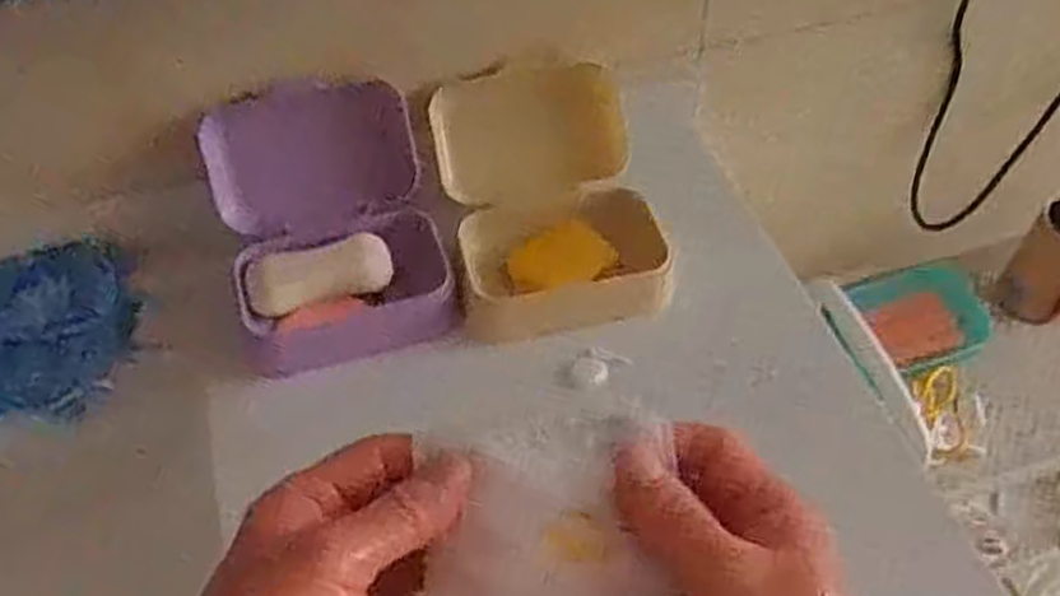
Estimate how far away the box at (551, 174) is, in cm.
62.8
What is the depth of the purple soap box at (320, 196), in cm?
59.9
